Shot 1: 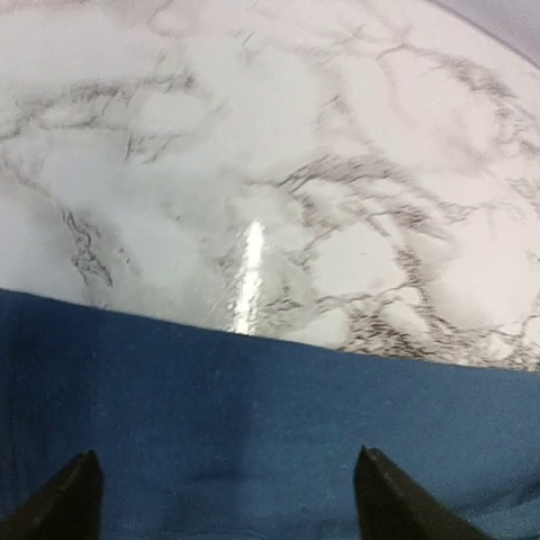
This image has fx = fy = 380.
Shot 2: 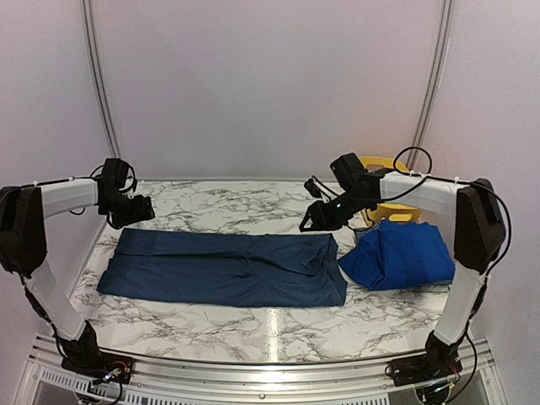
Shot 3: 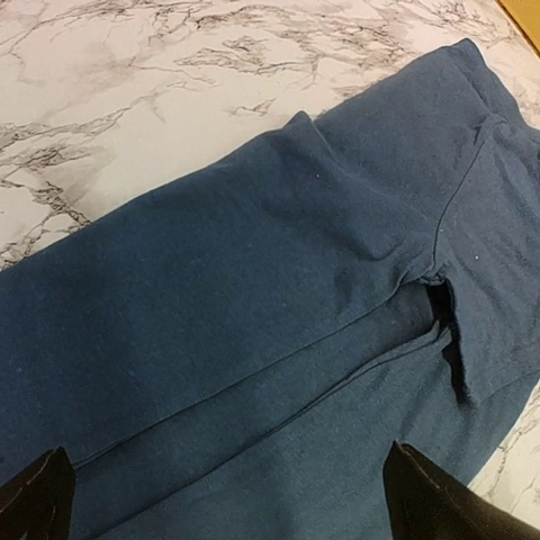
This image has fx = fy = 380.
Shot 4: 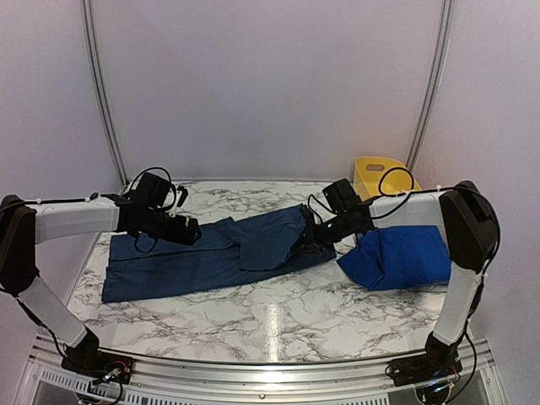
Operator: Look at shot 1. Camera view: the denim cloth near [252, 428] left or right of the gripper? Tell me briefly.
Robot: It's right for the denim cloth near [252, 428].
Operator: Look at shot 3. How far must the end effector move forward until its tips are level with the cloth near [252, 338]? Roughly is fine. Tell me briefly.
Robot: I'd say 10 centimeters.
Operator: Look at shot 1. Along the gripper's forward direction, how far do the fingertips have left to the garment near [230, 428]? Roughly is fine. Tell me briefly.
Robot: About 6 centimeters along the axis.
